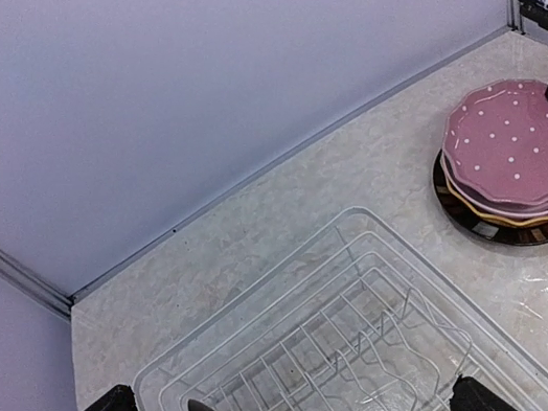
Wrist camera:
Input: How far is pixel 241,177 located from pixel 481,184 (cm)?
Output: 41.6 centimeters
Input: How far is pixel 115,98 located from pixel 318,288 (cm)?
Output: 39.9 centimeters
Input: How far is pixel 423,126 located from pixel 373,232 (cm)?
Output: 22.4 centimeters
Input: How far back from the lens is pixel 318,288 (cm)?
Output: 45.7 centimeters
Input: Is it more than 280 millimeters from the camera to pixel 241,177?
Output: yes
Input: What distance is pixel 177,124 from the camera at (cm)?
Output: 57.1 centimeters
